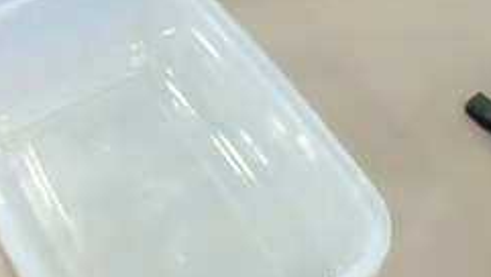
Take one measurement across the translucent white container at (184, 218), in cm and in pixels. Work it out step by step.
Physical span ≈ 21.3 cm
Opposite edges: (5, 249), (276, 72)
Span in pixels = √((276 - 5)² + (249 - 72)²) = 324 px
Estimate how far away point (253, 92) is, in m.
0.52
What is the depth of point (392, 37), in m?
0.68
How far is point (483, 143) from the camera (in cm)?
61.5
